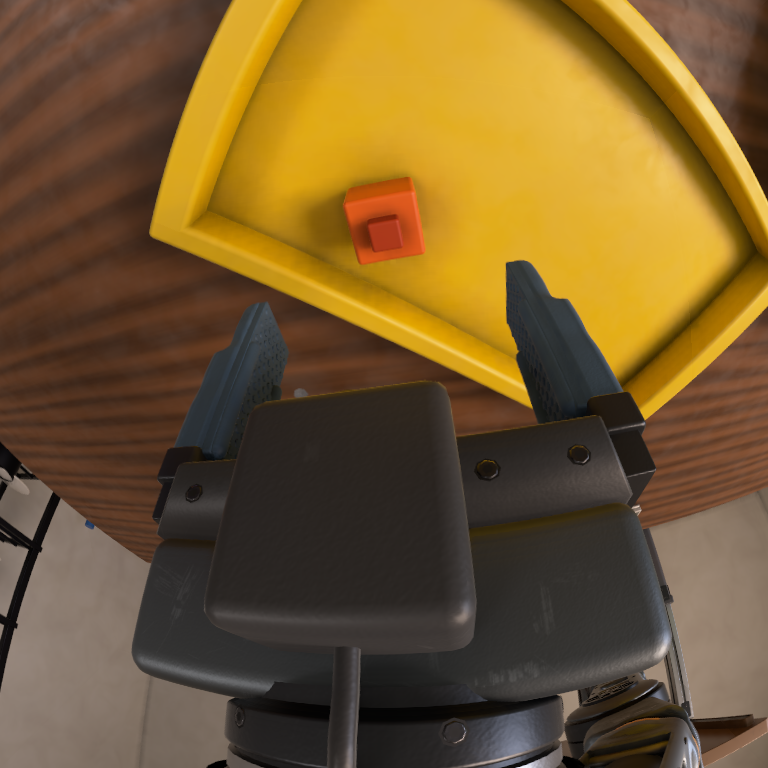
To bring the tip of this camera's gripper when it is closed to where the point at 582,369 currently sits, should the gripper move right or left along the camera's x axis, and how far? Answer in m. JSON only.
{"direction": "right", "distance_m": 0.049}

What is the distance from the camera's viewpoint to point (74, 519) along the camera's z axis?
2.282 meters

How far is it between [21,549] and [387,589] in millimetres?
3206

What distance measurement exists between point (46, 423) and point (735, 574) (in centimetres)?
429.7

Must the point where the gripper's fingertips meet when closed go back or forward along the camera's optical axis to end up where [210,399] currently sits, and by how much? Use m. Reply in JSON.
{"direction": "back", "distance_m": 0.043}

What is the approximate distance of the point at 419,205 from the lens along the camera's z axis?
0.262 metres

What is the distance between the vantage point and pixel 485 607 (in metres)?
0.050

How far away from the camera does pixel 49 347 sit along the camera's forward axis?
1.337 ft

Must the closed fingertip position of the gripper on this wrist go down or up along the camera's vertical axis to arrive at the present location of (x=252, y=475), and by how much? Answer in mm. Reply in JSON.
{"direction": "down", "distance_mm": 43}

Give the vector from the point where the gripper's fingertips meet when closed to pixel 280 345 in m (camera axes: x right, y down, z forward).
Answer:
(-0.046, 0.014, 0.005)

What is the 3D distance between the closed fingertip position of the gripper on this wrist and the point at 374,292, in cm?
14.9

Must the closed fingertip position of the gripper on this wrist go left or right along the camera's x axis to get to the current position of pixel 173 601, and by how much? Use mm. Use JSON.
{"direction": "left", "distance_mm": 41}

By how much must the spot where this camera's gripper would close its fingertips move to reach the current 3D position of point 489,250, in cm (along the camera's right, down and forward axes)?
(8.0, -7.3, 13.0)

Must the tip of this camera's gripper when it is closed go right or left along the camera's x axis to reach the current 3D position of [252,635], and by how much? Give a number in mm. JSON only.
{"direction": "left", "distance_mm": 18}

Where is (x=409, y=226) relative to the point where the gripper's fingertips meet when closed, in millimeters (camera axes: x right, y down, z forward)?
(14, -69, 79)

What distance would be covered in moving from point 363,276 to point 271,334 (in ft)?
0.549

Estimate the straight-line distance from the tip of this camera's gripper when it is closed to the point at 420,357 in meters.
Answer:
0.274

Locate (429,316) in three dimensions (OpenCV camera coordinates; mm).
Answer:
(38, -56, 320)

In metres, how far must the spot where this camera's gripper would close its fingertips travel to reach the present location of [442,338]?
0.158

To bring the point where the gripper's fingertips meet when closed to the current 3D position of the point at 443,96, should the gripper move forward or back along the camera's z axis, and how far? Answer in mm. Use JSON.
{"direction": "forward", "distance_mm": 50}
